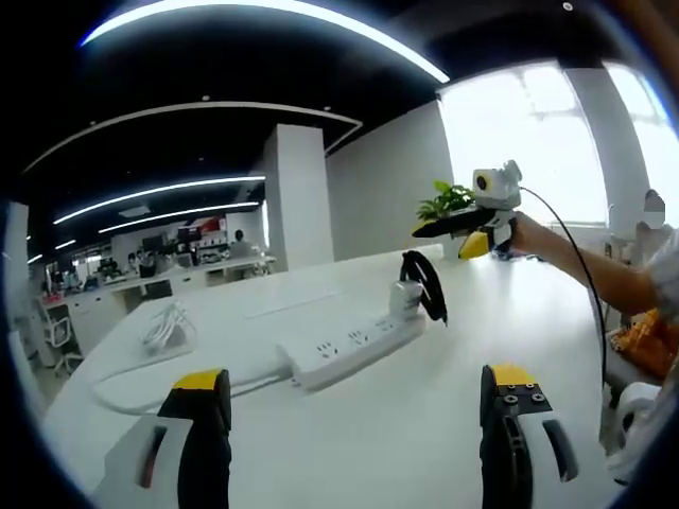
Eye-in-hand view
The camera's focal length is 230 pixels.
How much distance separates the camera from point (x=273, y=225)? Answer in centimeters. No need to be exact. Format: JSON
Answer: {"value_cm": 311}
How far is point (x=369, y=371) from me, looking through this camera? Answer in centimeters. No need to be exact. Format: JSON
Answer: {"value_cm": 24}
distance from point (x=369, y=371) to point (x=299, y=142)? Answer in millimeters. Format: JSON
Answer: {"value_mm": 3390}
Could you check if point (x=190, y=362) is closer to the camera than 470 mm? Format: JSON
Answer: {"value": true}
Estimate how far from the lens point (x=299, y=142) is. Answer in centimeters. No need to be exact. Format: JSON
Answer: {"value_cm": 290}
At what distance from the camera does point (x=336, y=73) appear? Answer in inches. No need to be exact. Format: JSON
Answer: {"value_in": 74}
